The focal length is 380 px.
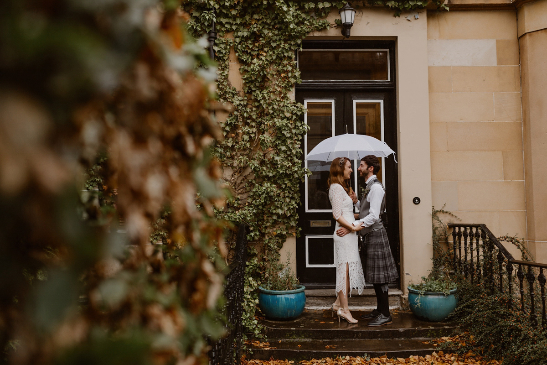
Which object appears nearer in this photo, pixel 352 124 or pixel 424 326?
pixel 424 326

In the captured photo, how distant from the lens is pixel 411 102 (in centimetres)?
586

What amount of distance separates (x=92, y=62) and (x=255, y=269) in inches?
210

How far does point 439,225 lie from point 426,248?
1.45 ft

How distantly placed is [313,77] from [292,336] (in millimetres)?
3996

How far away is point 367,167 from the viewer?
4.98 metres

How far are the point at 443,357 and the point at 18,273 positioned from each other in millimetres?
4753

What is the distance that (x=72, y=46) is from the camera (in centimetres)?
38

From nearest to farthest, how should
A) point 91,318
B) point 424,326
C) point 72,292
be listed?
point 72,292, point 91,318, point 424,326

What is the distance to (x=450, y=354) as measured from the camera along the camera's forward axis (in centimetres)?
430

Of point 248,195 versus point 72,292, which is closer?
point 72,292

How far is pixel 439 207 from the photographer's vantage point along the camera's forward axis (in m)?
5.96

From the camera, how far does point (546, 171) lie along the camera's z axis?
5.73 metres

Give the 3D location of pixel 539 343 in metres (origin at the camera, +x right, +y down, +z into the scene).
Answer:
(2.53, 1.53, 3.61)

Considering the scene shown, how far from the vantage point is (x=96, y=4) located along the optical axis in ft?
1.39

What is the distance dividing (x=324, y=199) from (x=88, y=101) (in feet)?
19.1

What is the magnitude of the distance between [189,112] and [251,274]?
513 cm

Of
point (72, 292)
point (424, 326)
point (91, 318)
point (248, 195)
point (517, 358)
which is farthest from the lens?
point (248, 195)

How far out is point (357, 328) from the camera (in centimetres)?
469

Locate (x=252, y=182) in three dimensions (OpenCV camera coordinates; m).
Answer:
(-0.31, 0.00, 5.70)

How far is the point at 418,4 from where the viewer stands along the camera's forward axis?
5.82 metres

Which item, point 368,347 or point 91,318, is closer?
point 91,318

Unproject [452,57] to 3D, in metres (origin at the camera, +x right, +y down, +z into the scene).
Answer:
(2.87, -2.00, 6.10)
